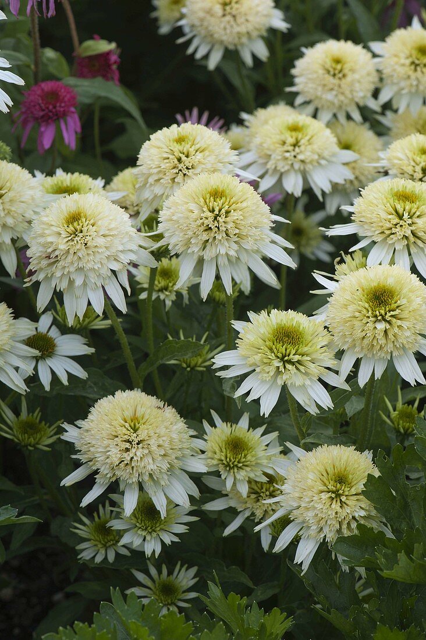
The green leaf at (106, 93) is at a depth of 91 cm.
Seen from the camera, the green flower center at (146, 516) lies at a depth of 70 cm.
The pink flower cone at (49, 113) is approximately 5 cm in width.
From where the picture was taken, the green stem at (229, 348) is about 74 cm away.
From the lens, the hairy stem at (123, 344) is about 73 cm away.
